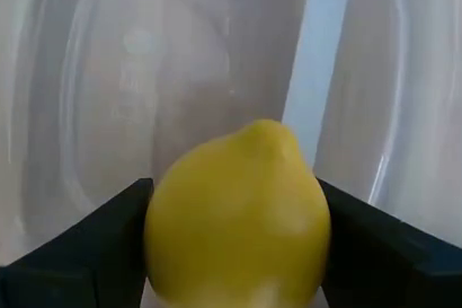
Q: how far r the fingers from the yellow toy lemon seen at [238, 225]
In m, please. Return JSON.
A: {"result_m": 0.034}
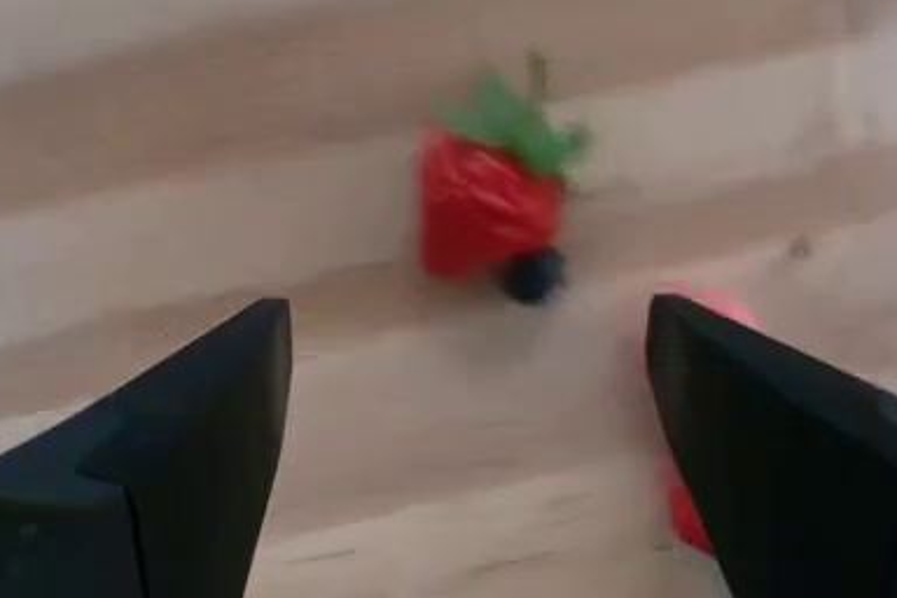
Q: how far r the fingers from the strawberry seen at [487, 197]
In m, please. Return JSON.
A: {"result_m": 0.042}
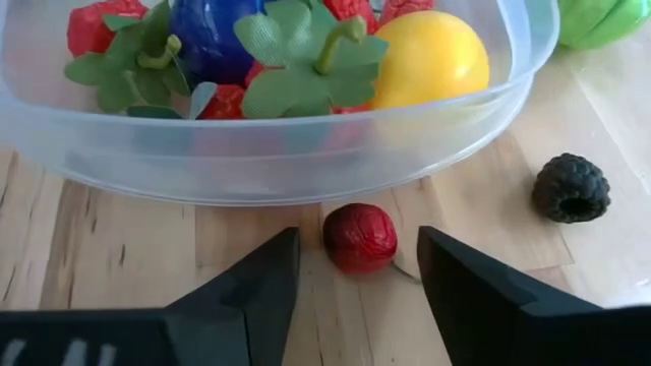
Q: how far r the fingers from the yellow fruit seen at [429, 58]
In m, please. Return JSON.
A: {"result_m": 0.059}
